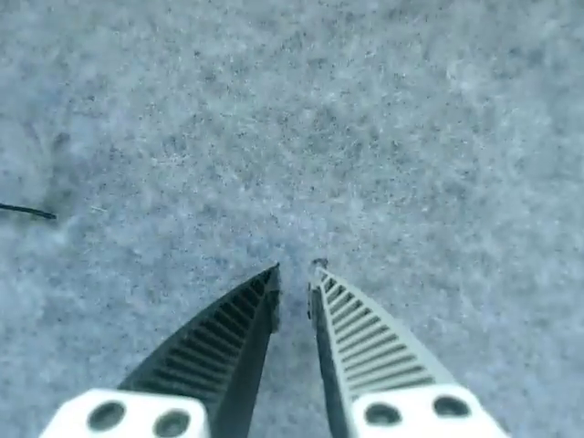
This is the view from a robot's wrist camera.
depth of pixel (363, 305)
(in m) Tell me briefly. 0.107 m from the camera.
What depth would a depth sensor at the camera report for pixel (529, 142)? (in m) Tell me briefly. It's 0.128 m away.
Distance, pixel (529, 142) to pixel (148, 382)? (in m) Tell me briefly. That's roughly 0.125 m.
Who is nearer to the camera, pixel (384, 387) or pixel (460, 153)? Tell me briefly. Pretty sure it's pixel (384, 387).
